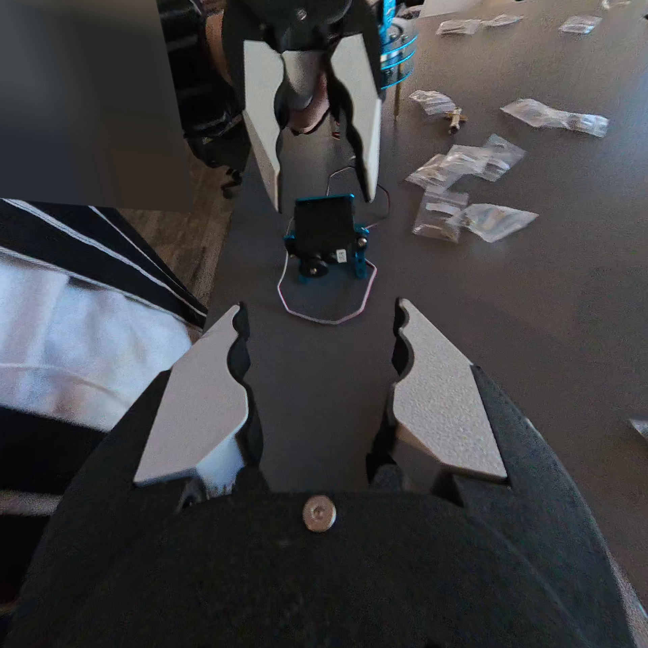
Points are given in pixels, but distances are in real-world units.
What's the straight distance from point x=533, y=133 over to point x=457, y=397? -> 374 millimetres
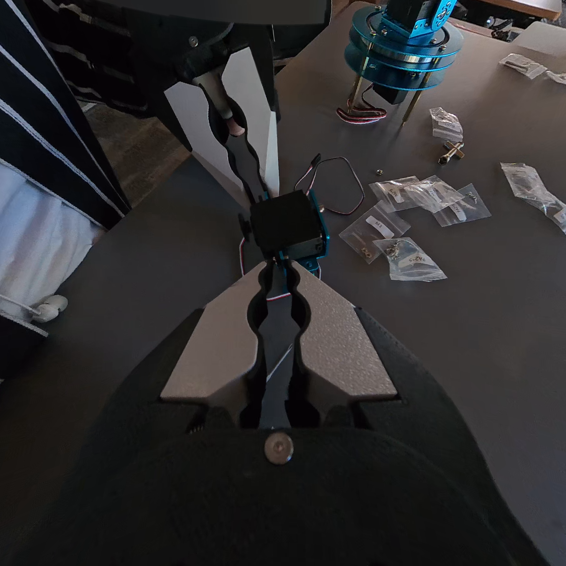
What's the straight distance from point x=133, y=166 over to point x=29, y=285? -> 1864 millimetres
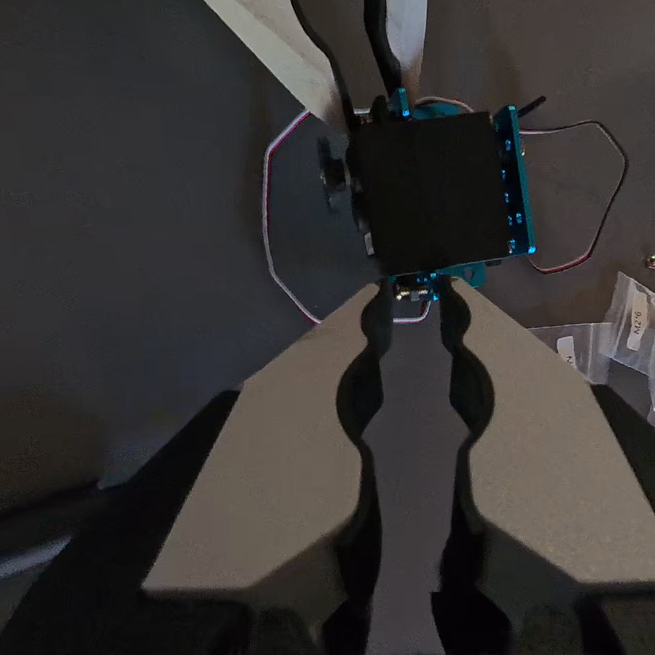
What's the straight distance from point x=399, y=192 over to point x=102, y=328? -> 96 millimetres
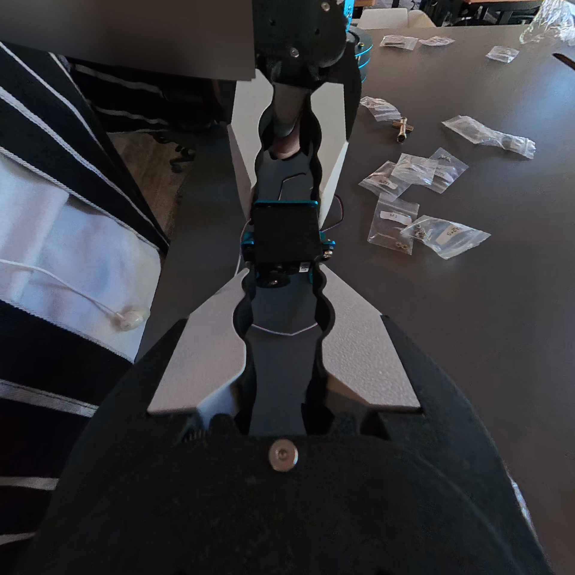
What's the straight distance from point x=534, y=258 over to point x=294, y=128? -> 237 millimetres
